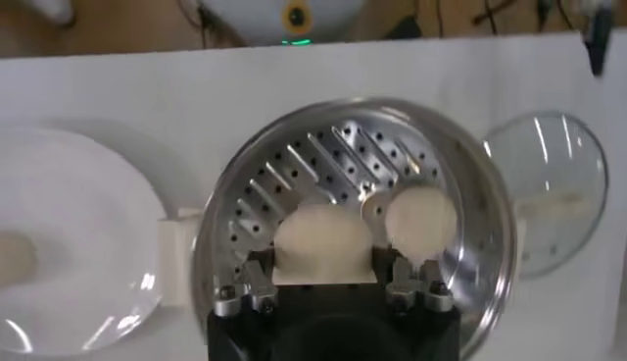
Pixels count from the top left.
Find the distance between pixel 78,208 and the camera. 437 mm
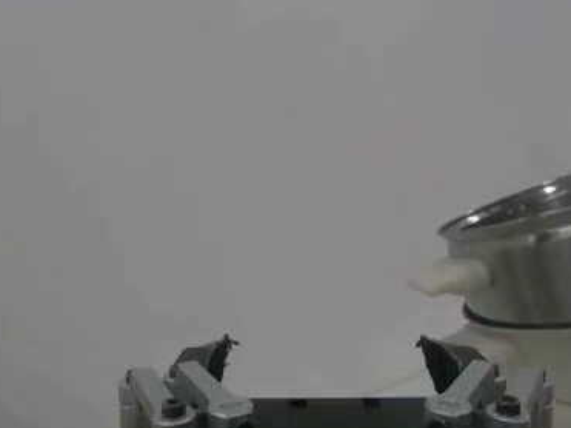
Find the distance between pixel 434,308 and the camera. 730 mm
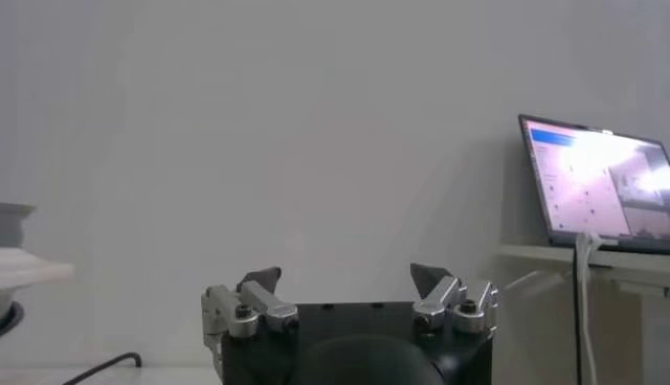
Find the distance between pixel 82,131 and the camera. 506 mm
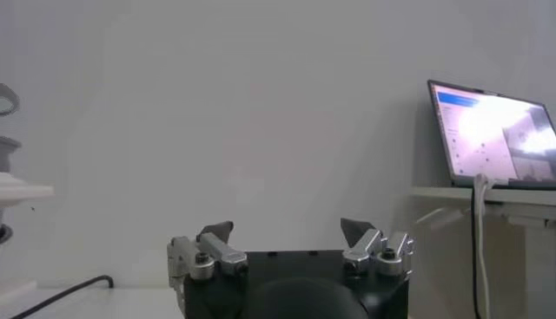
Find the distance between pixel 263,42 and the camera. 587 mm
